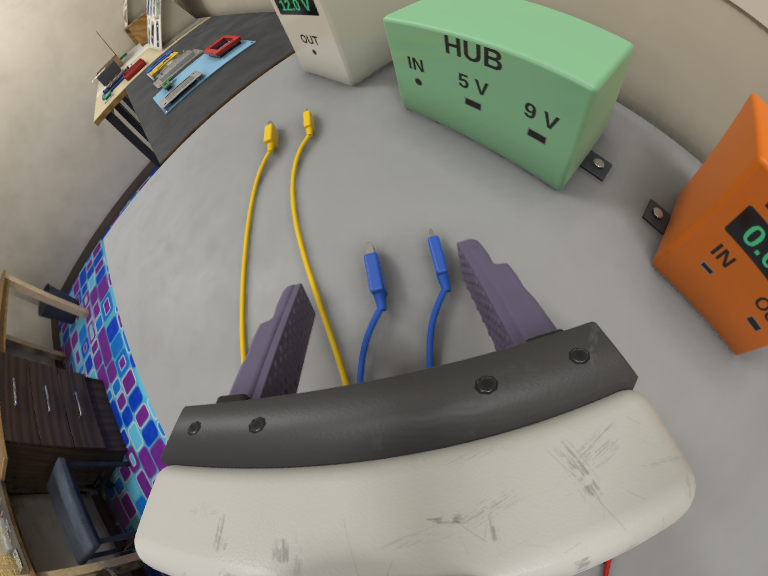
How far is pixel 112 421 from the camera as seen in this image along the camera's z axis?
115.8 centimetres

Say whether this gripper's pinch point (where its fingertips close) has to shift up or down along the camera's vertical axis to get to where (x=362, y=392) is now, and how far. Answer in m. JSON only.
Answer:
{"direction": "down", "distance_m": 0.026}

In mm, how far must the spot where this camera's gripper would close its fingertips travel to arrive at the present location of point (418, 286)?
49

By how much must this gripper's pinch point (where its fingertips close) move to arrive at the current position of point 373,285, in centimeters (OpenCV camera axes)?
(-0.5, 0.3, 3.2)

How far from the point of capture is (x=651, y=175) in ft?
0.607

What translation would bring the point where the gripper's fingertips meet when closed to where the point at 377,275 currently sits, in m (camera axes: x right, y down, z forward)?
(-0.003, -0.003, 0.034)

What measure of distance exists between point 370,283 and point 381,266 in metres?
0.017

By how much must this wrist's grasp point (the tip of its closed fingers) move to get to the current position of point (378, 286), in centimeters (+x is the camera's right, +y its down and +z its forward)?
(-0.2, 0.3, 3.2)

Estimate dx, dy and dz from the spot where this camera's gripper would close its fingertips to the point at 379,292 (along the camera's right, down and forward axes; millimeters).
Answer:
(-2, 7, 35)

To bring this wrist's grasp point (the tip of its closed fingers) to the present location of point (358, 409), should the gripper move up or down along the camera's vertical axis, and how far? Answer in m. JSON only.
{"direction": "down", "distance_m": 0.029}

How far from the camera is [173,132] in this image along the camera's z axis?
13.99 inches

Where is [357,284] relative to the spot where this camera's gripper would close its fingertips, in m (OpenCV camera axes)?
(-0.016, 0.002, 0.053)

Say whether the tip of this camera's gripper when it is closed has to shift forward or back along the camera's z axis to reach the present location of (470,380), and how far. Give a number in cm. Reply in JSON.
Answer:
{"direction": "back", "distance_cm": 9.3}

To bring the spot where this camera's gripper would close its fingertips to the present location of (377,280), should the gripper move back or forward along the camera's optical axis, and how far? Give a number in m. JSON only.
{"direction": "forward", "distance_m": 0.033}

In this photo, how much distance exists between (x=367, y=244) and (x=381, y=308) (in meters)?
0.043

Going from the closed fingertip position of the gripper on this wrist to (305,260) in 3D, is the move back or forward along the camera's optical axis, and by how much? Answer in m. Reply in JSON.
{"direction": "forward", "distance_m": 0.063}

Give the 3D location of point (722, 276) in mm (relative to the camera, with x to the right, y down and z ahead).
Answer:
(203, -7, 109)

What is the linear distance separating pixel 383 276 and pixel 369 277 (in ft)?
0.036

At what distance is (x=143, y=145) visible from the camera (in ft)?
2.739

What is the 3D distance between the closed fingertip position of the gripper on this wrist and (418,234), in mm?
69
